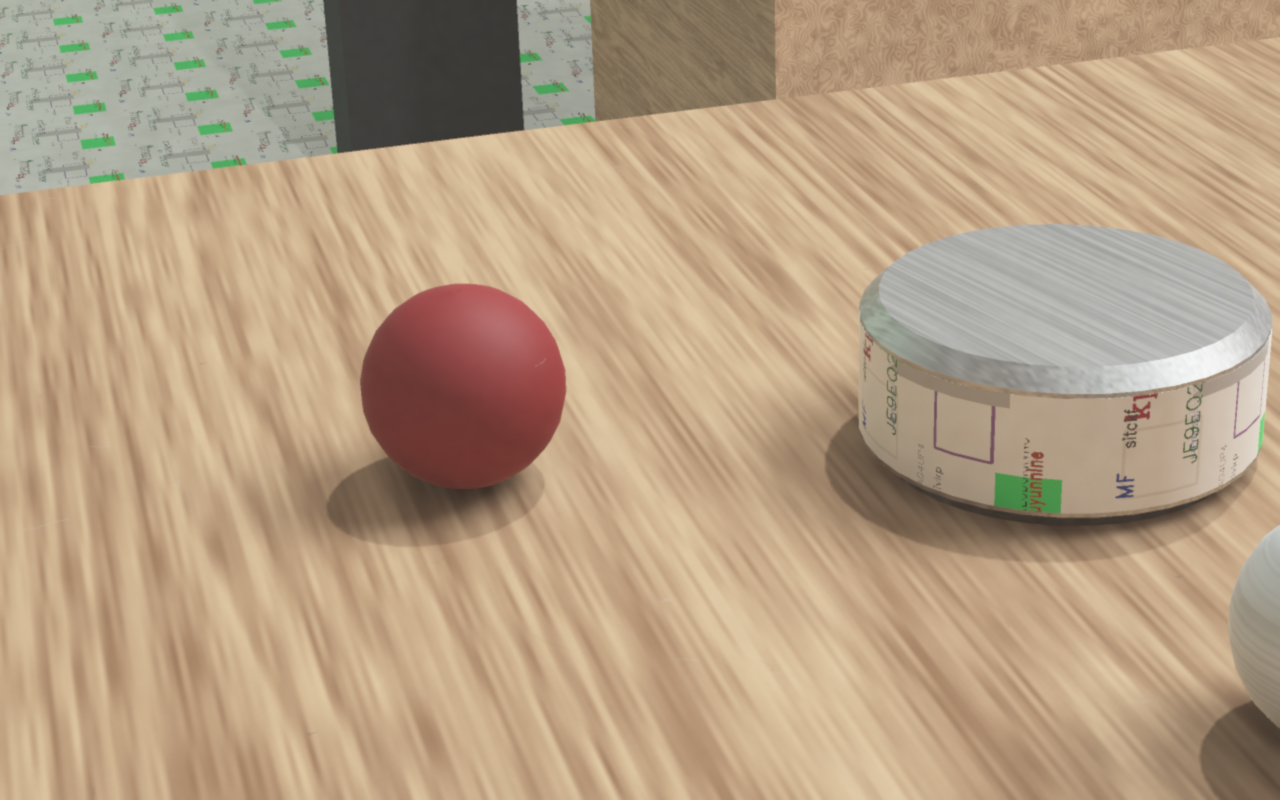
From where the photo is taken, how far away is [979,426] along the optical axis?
0.469 meters

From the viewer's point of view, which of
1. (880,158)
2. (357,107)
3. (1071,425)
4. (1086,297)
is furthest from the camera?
(357,107)

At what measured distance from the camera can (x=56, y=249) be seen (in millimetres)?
634

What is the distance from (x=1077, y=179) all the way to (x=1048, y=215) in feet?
0.097

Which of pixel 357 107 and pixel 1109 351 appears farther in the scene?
pixel 357 107

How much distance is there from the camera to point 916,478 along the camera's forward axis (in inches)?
19.07

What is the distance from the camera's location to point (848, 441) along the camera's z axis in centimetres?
51.4

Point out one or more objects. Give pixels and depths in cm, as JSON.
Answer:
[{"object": "ball", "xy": [463, 386], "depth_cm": 47.4}]

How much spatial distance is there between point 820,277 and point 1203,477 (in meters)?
0.149

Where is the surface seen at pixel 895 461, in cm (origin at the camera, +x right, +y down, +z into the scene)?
(5.3, 1.3, 48.9)

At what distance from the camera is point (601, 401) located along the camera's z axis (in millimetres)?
537

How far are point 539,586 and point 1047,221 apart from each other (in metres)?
0.226

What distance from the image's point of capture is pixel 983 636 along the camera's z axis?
43.9cm

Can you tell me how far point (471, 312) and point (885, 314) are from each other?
85mm

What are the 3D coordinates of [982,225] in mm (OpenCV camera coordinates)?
(90, -46, 627)

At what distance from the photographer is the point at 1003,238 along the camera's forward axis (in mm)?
523

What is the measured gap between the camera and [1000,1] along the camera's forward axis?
2009 millimetres

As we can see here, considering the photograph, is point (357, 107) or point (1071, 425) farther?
point (357, 107)
